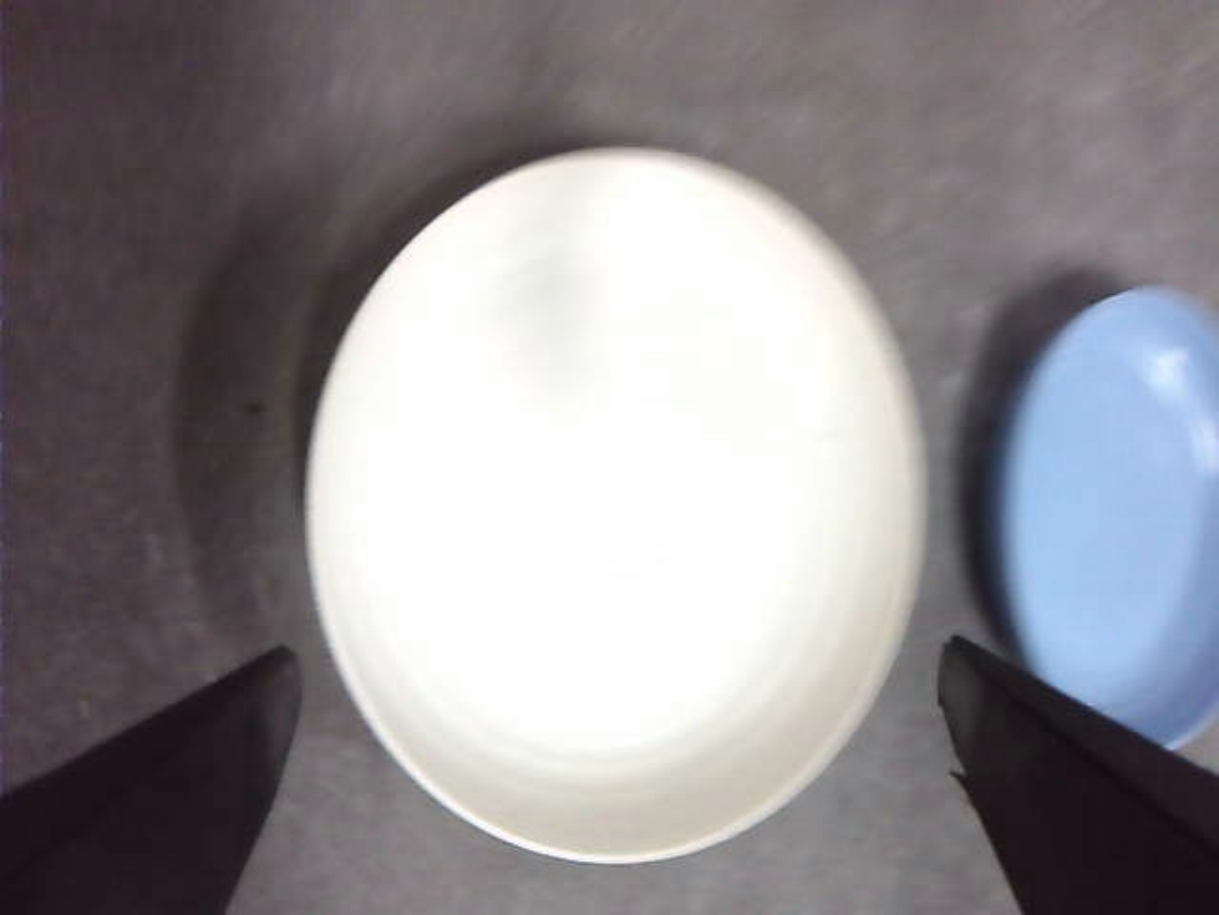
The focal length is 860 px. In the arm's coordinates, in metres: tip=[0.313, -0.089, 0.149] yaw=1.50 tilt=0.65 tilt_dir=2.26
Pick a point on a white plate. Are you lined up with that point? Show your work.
White plate: at (614, 504)
Spot straight below the gripper: (397, 599)
Offset right in the image ~ 0.069 m
Offset up in the image ~ 0.027 m
Image right, in the arm's axes = (cos(yaw), sin(yaw)) = (cos(1.50), sin(1.50)) = (0.071, 0.997)
Image up, in the arm's axes = (-sin(yaw), cos(yaw)) = (-0.997, 0.071)
Move = offset right * image right + offset up * image up = 0.069 * (0.071, 0.997) + 0.027 * (-0.997, 0.071) = (-0.022, 0.071) m
Goal = tip + move = (0.313, -0.089) + (-0.022, 0.071) = (0.291, -0.018) m
Length of the move = sqrt((-0.022)**2 + 0.071**2) = 0.074 m
Lined up (within 0.02 m)? 0.074 >= 0.02, so no
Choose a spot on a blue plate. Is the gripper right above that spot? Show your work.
Blue plate: at (1122, 511)
Spot straight below the gripper: (397, 599)
Offset right in the image ~ 0.324 m
Offset up in the image ~ 0.025 m
Image right, in the arm's axes = (cos(yaw), sin(yaw)) = (cos(1.50), sin(1.50)) = (0.071, 0.997)
Image up, in the arm's axes = (-sin(yaw), cos(yaw)) = (-0.997, 0.071)
Move = offset right * image right + offset up * image up = 0.324 * (0.071, 0.997) + 0.025 * (-0.997, 0.071) = (-0.002, 0.325) m
Goal = tip + move = (0.313, -0.089) + (-0.002, 0.325) = (0.311, 0.236) m
Length of the move = sqrt((-0.002)**2 + 0.325**2) = 0.325 m
Lined up (within 0.02 m)? 0.325 >= 0.02, so no
